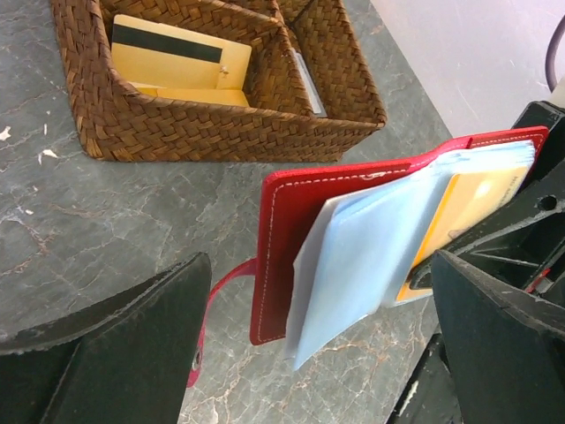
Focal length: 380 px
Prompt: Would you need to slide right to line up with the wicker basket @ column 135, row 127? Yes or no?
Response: no

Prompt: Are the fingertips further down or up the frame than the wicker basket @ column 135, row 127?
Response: down

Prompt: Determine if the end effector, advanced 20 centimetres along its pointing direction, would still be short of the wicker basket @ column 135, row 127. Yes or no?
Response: no

